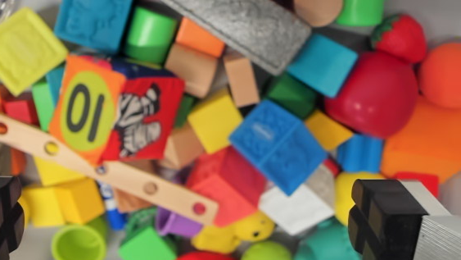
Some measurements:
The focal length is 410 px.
Is the blue block located at (273,138) too wide for a 30 millimetres grip? Yes or no?
Yes.
Along the camera's axes, how far is it from the blue block located at (273,138) to the red block located at (223,176) in each of left/right, up/down and forward/back? I need it in millimetres.
Left by 41 millimetres, down by 39 millimetres, forward by 24 millimetres.
